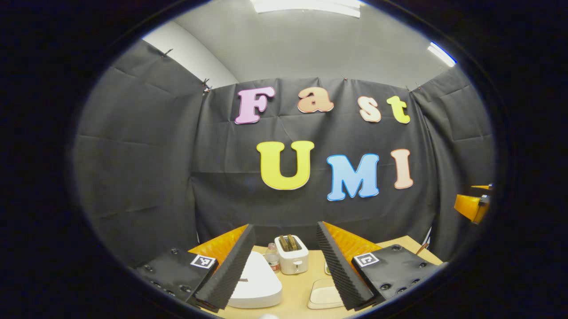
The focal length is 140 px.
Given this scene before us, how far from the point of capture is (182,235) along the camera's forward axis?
25.94 inches

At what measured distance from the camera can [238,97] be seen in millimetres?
1013

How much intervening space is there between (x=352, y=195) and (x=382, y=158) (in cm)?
35.2

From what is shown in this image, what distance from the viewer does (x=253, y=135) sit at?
93.8 centimetres

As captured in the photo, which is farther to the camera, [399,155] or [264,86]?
[264,86]

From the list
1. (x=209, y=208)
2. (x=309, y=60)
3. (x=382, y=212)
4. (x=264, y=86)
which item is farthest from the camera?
(x=309, y=60)

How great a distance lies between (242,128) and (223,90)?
52.8 cm

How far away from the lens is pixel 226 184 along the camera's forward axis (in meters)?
0.886

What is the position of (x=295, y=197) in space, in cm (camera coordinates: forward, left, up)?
(84.6, -6.9, -25.7)

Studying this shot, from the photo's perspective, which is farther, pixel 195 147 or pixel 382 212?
pixel 195 147

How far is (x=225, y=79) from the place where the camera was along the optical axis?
6.864ft

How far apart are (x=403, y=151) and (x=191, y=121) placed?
1.620 metres

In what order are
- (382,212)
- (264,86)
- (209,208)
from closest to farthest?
(382,212) < (209,208) < (264,86)

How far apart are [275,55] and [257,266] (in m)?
2.979

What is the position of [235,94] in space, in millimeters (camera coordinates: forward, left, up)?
(1016, 405, 635)

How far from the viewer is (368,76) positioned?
1822mm

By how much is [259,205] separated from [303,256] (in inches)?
18.71

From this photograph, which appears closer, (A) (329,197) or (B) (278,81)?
(A) (329,197)

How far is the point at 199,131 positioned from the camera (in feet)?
3.157

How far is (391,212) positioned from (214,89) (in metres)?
1.837

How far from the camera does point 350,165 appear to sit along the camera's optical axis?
2.693 ft

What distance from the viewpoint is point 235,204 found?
0.865m

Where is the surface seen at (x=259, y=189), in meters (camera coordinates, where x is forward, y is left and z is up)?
(0.873, 0.155, -0.207)
